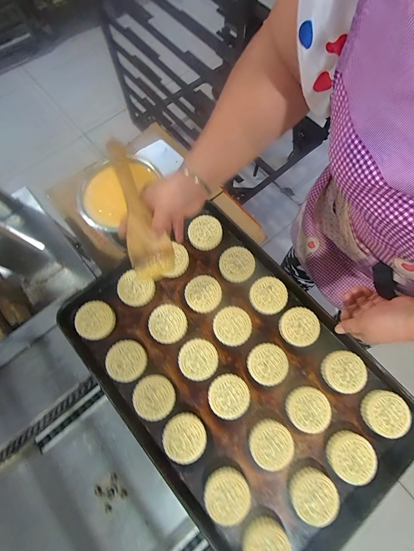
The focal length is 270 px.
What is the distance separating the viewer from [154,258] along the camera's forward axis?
45.1 cm

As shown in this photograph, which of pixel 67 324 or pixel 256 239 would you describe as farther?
pixel 256 239

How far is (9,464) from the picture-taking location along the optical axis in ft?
1.571

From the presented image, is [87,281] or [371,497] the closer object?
[371,497]

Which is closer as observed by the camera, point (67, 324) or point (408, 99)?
point (408, 99)

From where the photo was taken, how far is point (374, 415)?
45.2cm

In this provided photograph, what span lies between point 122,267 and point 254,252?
27.7cm

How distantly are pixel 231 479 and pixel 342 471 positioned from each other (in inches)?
7.04

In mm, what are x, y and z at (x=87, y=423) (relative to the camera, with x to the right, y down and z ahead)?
(-226, 281, 504)

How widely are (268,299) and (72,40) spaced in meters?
2.730

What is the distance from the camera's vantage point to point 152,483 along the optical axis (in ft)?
1.572

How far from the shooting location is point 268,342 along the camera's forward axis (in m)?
0.498

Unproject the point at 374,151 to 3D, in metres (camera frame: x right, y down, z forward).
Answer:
(0.142, -0.105, 0.226)

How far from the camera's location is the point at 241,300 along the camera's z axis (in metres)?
0.538

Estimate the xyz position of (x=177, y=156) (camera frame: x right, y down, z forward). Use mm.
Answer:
(-90, -367, 819)

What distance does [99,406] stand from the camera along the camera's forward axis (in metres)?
0.499

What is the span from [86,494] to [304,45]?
2.345 feet

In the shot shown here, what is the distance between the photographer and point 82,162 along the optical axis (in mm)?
1697

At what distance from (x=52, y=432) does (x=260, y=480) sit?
0.377 m

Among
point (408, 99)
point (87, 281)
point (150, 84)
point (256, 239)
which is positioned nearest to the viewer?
point (408, 99)

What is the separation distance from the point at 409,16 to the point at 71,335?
585mm

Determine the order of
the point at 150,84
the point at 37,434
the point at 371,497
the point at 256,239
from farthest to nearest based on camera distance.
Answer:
the point at 150,84 → the point at 256,239 → the point at 37,434 → the point at 371,497

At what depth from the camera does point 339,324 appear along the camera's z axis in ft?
1.547
